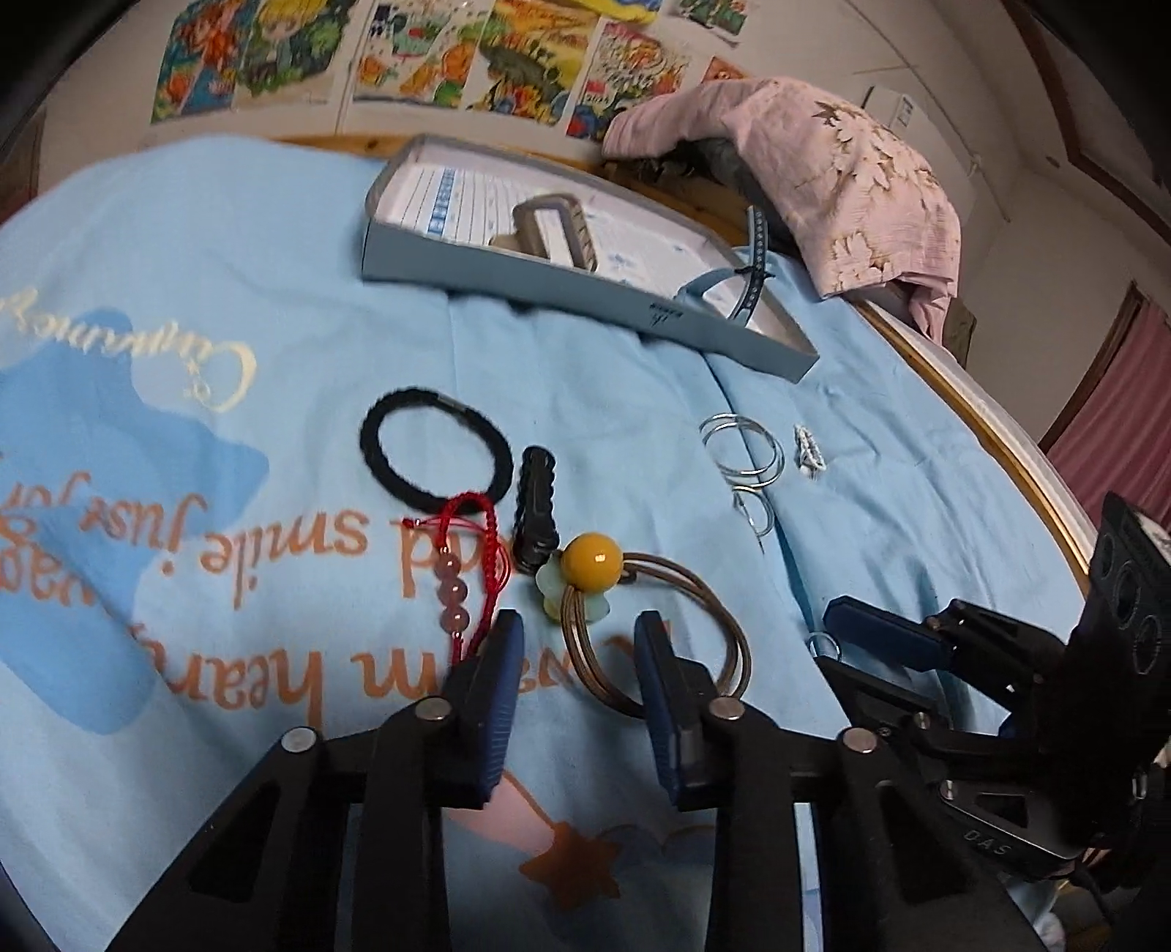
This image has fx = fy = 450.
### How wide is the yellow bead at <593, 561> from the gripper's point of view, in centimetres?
approx. 1.8 centimetres

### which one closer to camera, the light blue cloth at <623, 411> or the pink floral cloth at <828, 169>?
the light blue cloth

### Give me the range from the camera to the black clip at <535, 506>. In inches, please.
approx. 6.1 inches

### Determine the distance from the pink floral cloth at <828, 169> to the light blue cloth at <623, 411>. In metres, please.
approx. 0.565 metres

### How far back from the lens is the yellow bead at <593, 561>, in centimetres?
approx. 12.6 centimetres

